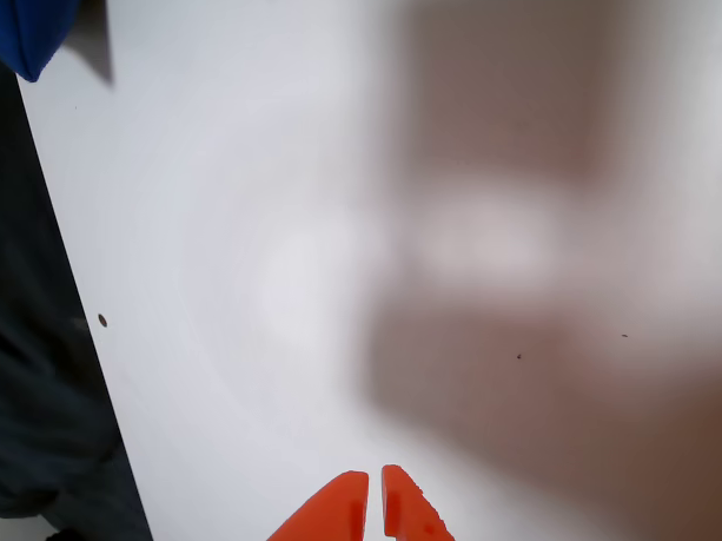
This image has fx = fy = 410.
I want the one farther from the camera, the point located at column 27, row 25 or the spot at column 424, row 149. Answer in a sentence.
My answer is the point located at column 27, row 25.

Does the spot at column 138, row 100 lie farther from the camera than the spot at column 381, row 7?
yes

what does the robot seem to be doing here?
hovering over a mostly empty table

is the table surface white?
yes, the surface is white with some shadows on it.

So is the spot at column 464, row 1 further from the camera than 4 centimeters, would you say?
yes

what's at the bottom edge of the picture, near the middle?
those are the two orange-red fingertips of the gripper.

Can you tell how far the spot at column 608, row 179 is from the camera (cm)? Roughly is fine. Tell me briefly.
7 centimeters.

